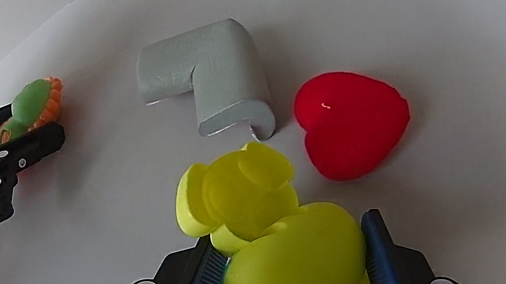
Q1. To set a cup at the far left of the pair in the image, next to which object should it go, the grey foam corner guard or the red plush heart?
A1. the grey foam corner guard

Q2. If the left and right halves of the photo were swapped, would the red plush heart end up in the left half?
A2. yes

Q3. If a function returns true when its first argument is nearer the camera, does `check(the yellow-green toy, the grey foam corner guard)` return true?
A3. yes

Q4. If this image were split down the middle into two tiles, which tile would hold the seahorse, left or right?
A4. left

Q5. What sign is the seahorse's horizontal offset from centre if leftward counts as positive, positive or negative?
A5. positive

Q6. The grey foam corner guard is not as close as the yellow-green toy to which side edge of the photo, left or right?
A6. right

